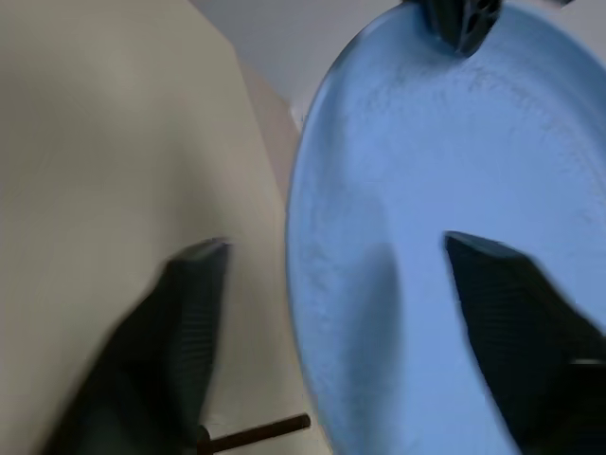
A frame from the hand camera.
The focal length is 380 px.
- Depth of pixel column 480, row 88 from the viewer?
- 5.6in
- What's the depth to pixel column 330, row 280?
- 4.0in
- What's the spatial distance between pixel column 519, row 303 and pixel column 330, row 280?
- 1.8in
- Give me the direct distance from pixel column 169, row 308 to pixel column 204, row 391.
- 1.0in
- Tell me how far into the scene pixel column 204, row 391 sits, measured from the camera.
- 3.1in
